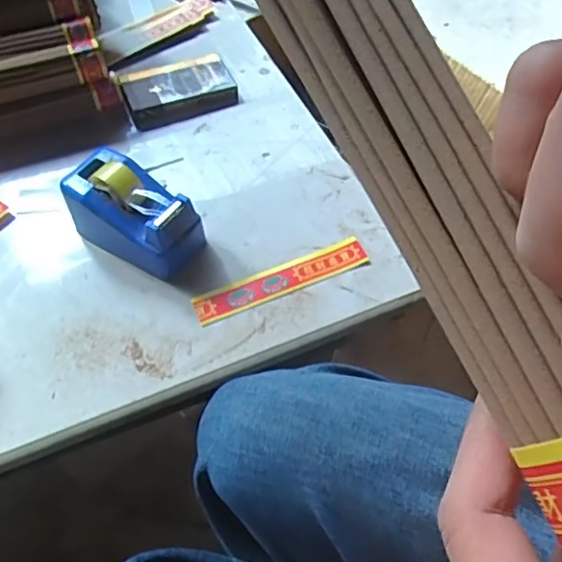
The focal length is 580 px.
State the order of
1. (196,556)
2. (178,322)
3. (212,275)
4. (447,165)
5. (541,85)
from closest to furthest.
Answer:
1. (541,85)
2. (447,165)
3. (196,556)
4. (178,322)
5. (212,275)

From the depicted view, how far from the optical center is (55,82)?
497mm

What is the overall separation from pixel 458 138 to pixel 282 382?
262 mm

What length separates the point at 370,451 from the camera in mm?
336

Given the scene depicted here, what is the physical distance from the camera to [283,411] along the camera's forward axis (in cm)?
35.2

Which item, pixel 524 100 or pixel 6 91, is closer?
pixel 524 100

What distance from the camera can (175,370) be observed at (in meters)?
0.39

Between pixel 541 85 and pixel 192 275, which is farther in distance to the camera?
pixel 192 275

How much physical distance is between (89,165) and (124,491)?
492 millimetres

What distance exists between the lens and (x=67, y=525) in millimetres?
733

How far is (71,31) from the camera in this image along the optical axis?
1.693ft

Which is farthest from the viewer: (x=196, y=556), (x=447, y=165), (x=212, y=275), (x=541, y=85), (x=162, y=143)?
(x=162, y=143)

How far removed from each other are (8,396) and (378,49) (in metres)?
0.34

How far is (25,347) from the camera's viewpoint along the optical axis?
0.40m

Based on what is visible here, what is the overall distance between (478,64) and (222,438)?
1.37 meters

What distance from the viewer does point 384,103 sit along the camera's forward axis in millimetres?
133

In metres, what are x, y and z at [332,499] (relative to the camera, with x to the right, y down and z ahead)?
(0.029, 0.125, 0.330)

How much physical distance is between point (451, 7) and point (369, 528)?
1411mm

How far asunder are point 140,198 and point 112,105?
153 mm

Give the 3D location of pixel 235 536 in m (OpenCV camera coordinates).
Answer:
(-0.030, 0.168, 0.379)

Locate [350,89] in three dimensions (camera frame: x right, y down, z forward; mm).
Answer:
(16, -45, 136)

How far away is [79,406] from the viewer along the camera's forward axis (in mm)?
376

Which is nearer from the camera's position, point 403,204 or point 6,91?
point 403,204
